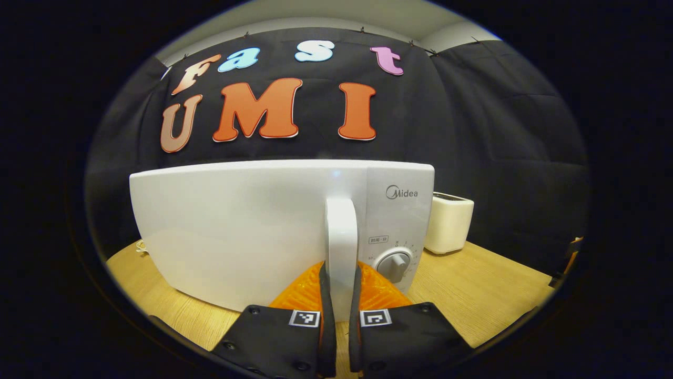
Prompt: Does point (335, 201) appear deeper in the image than point (432, 122)?
(A) Yes
(B) No
Response: B

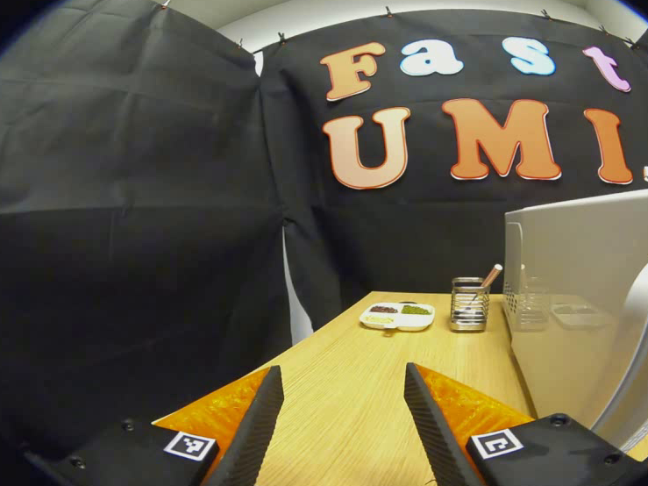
Prompt: Does point (126, 241) appear deeper in the image than point (335, 192)?
(A) Yes
(B) No
Response: B

